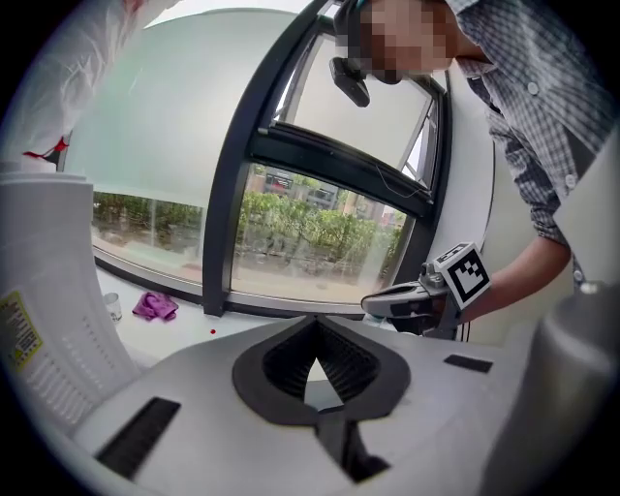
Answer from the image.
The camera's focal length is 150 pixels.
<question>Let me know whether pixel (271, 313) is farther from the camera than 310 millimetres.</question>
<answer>yes</answer>
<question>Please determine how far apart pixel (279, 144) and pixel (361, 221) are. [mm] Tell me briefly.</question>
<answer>Close to 473 millimetres.</answer>
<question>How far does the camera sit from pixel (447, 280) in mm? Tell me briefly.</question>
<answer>Looks like 146 millimetres.</answer>
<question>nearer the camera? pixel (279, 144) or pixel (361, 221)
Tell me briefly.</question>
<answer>Pixel (279, 144) is the nearer one.</answer>
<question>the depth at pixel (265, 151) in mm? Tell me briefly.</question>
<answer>It's about 417 millimetres away.</answer>
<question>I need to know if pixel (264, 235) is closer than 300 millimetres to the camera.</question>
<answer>no</answer>
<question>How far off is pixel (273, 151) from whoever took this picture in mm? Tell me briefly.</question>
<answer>The camera is 422 millimetres from pixel (273, 151).</answer>
